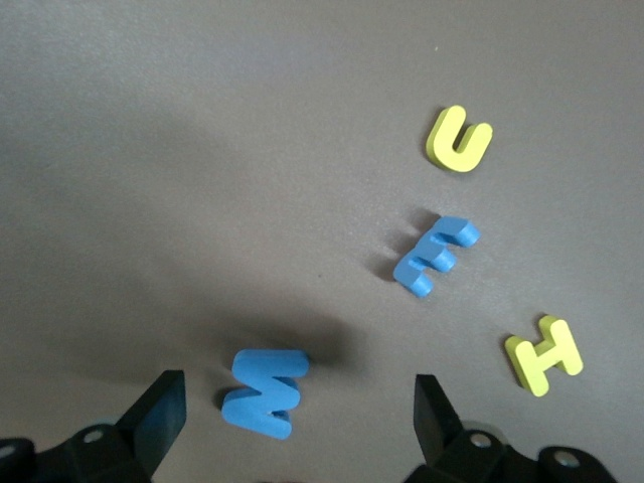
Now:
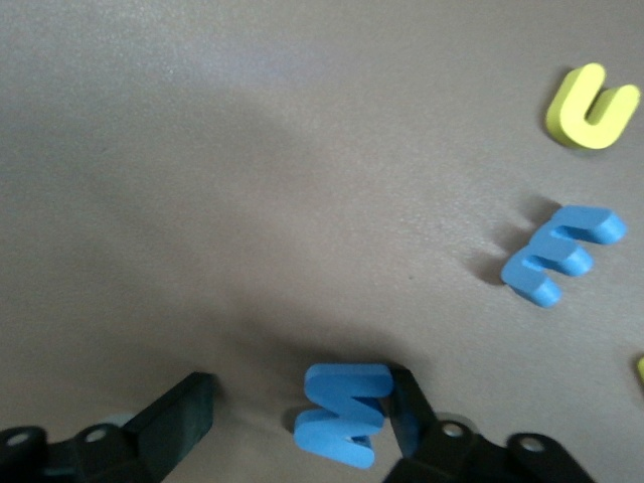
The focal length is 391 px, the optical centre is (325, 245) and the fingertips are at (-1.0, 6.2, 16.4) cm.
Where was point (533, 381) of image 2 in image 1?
[424, 360]
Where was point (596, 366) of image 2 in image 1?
[473, 346]
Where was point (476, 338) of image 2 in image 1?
[376, 325]
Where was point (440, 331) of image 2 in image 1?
[345, 320]
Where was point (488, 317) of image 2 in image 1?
[385, 308]
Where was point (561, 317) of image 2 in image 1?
[444, 307]
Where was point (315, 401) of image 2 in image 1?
[241, 381]
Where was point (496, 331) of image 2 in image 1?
[392, 319]
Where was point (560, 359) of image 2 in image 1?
[445, 341]
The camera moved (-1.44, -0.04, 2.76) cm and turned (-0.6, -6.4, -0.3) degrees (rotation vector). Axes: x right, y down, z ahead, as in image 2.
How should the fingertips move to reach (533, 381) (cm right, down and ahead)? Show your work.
In image 1: (424, 360)
Lens distortion: small
Without the rotation = (424, 360) rotated by (0.6, 6.4, 0.3) degrees = (471, 360)
Disparity in x = 471 - 533 = -62 px
Pixels from centre = 471 - 325 = 146 px
Depth = (focal length · move right - pixels from centre · move ahead) / disparity = (391 · (-1.44) - 146 · 2.76) / (-62) = (-563.04 - 402.96) / (-62) = -966 / (-62) = 15.6 cm
Right of the camera = (x - centre x) · depth / focal length = (533 - 325) · 15.6 / 391 = 8.3 cm
Down from the camera = (y - centre y) · depth / focal length = (381 - 245) · 15.6 / 391 = 5.4 cm
From the fingertips = (right, down, depth) - fingertips = (8.3, 5.4, 15.6) - (-1.0, 6.2, 16.4) = (9.3, -0.8, -0.8) cm
If I closed now, would that point be between the fingertips? no
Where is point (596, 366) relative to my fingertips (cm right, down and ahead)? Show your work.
In image 1: (473, 346)
Lens distortion: small
Without the rotation = (473, 346) rotated by (0.6, 6.4, 0.3) degrees = (524, 348)
Disparity in x = 524 - 596 = -72 px
Pixels from centre = 524 - 325 = 199 px
Depth = (focal length · move right - pixels from centre · move ahead) / disparity = (391 · (-1.44) - 199 · 2.76) / (-72) = (-563.04 - 549.24) / (-72) = -1112.28 / (-72) = 15.4 cm
Right of the camera = (x - centre x) · depth / focal length = (596 - 325) · 15.4 / 391 = 10.7 cm
Down from the camera = (y - centre y) · depth / focal length = (366 - 245) · 15.4 / 391 = 4.8 cm
From the fingertips = (right, down, depth) - fingertips = (10.7, 4.8, 15.4) - (-1.0, 6.2, 16.4) = (11.7, -1.4, -1.0) cm
If I closed now, would that point be between the fingertips? no
